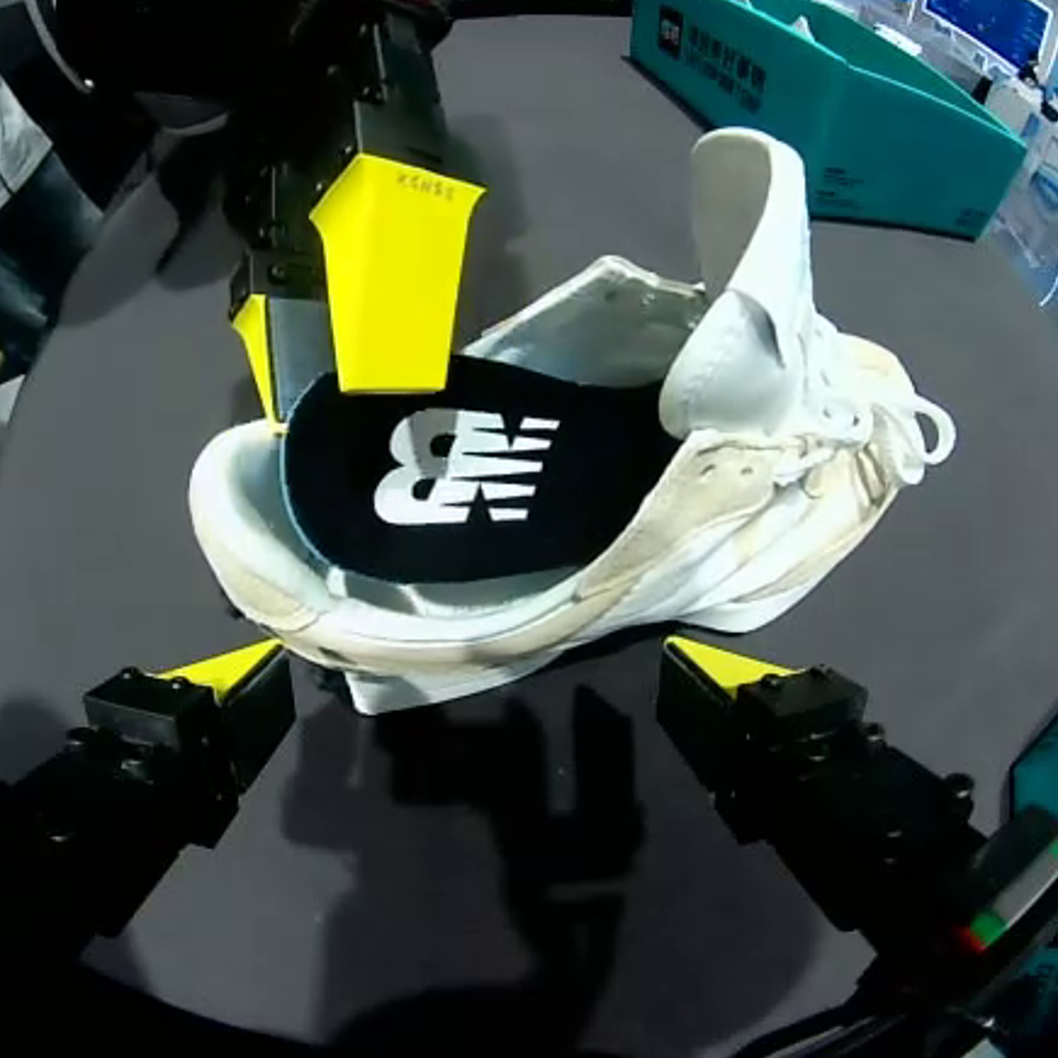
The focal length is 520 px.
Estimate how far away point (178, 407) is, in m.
0.26
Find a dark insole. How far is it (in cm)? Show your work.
Location: (516, 470)
Endpoints: (480, 361), (480, 577)
Size in pixels = 577 - 361 = 216 px
Physical size ≈ 5.6 cm
Depth = focal length * physical size / size in pixels = 520 * 5.6 / 216 = 13.5 cm
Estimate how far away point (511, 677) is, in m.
0.18
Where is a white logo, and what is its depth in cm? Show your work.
Location: (477, 434)
Endpoints: (466, 412), (466, 519)
Size in pixels = 519 - 412 = 107 px
Physical size ≈ 2.7 cm
Depth = focal length * physical size / size in pixels = 520 * 2.7 / 107 = 13.1 cm
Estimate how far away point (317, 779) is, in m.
0.17
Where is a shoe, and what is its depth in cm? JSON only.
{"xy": [752, 421], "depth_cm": 9.8}
